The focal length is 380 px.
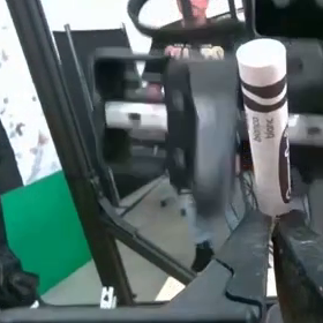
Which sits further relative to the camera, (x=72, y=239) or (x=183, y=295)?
(x=72, y=239)

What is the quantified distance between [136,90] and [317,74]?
0.081 meters

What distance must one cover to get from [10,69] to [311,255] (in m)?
3.040

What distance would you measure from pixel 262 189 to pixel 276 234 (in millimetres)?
16

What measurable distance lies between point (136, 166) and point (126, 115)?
2.6cm

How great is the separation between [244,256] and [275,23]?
4.72 inches

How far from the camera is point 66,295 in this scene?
2699 mm

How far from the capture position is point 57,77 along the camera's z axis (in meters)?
0.592

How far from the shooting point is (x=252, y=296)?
0.192 ft

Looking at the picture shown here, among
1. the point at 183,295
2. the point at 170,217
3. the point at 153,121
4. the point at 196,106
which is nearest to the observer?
the point at 183,295

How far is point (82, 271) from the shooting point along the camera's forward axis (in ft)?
9.856

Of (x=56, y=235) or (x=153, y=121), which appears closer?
(x=153, y=121)

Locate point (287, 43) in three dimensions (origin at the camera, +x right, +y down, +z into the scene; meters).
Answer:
(0.055, -0.052, 0.156)

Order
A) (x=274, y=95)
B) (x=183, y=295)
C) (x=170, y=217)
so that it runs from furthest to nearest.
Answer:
1. (x=170, y=217)
2. (x=274, y=95)
3. (x=183, y=295)

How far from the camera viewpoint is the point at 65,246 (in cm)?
305.6

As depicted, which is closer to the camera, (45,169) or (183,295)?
(183,295)

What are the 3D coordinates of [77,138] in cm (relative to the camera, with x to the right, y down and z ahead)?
(-12.2, -3.6, 60.8)

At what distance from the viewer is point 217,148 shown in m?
0.111

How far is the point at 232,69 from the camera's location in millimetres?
138

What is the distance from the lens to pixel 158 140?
17.9 centimetres

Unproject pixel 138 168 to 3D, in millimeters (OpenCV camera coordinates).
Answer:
(-10, 3, 187)

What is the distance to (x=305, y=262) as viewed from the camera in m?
0.071

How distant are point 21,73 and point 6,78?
123 mm
